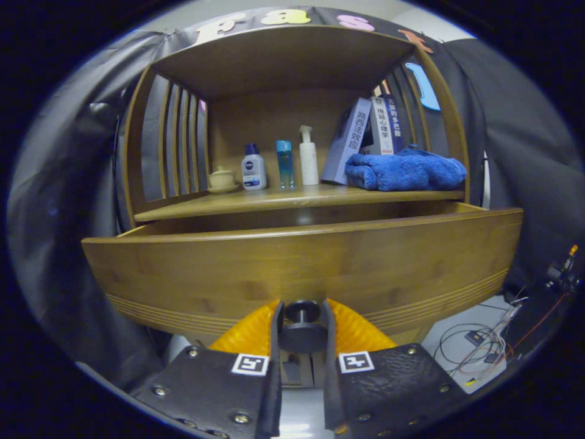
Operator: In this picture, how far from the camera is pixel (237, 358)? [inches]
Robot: 2.5 inches
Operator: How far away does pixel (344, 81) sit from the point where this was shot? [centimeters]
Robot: 44.2 centimeters
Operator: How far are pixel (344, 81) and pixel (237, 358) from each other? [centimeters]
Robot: 68.7 centimeters
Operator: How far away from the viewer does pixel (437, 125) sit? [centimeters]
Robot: 54.0 centimeters
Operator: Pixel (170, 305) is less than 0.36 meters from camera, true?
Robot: yes
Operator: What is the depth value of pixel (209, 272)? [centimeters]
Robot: 15.0 centimeters
